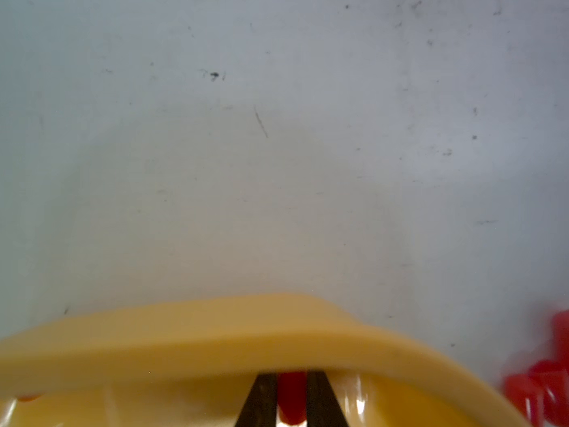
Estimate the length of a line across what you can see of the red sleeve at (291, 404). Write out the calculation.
True span ≈ 1.8 cm
Endpoints: (291, 372), (291, 425)
Apparent span = 425 - 372 = 53 px
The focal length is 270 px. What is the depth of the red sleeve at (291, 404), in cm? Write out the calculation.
Distance = focal length · true span / apparent span = 270 · 1.8 / 53 = 9.2 cm
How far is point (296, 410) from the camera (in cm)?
9.3
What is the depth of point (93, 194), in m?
0.097
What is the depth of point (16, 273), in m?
0.095
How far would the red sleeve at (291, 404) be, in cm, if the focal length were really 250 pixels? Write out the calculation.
Distance = focal length · true span / apparent span = 250 · 1.8 / 53 = 8.5 cm
